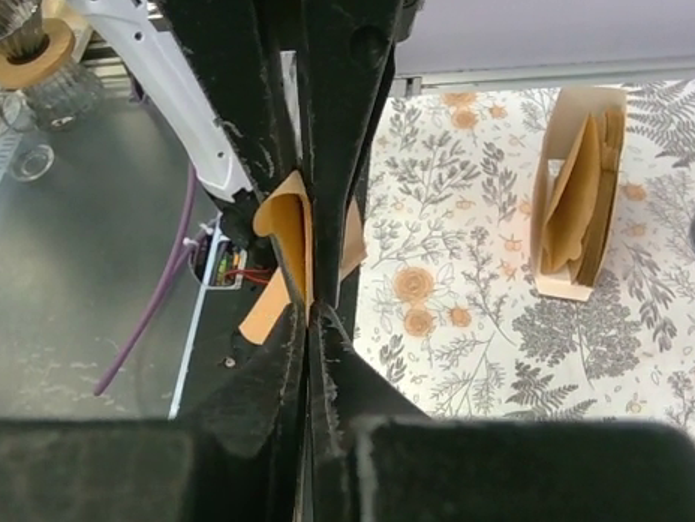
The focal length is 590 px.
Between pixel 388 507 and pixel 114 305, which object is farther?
pixel 114 305

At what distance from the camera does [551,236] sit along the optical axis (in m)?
0.540

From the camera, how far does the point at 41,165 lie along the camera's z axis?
30.00 inches

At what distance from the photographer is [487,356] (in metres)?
0.541

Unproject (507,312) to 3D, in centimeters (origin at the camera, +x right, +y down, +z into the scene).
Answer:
(14.8, 4.8, 55.8)

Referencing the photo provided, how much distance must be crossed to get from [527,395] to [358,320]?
0.167m

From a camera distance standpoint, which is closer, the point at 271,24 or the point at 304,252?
the point at 271,24

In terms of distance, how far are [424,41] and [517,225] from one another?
29.6cm

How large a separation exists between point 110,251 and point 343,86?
2.022ft

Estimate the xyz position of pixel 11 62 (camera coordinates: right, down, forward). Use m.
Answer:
(-0.431, -0.255, 0.716)

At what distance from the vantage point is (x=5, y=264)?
688mm

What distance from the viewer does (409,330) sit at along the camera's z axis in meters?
0.565

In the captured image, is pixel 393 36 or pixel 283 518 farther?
pixel 393 36

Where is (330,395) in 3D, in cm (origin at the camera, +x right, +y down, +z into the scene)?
(-0.3, 2.0, 8.7)

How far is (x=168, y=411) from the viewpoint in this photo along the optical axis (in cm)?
56.0

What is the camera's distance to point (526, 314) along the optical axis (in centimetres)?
55.4

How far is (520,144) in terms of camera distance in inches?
25.69

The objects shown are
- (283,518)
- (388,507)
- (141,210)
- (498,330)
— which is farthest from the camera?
(141,210)

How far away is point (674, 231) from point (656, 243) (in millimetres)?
22

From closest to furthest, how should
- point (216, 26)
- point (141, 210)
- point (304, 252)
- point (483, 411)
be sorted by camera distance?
point (216, 26) < point (304, 252) < point (483, 411) < point (141, 210)

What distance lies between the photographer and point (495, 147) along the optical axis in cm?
65.6

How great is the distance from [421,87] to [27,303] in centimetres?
53.9

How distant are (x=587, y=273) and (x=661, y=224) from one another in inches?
4.04
